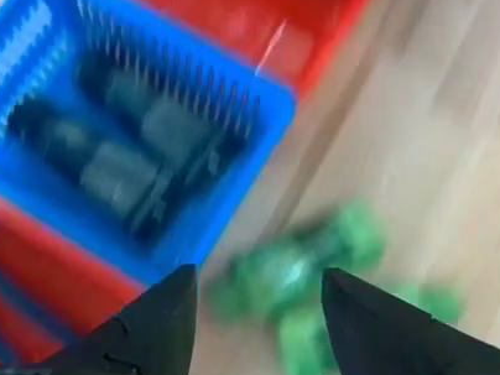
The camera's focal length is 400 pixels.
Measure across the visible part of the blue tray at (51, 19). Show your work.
True span ≈ 11.6 cm
Edges: (37, 218), (163, 18)
Apparent span = √((163 - 37)² + (218 - 18)²) = 236 px
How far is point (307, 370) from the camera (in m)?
0.230
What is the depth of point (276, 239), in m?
0.264
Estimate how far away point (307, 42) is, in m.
0.294
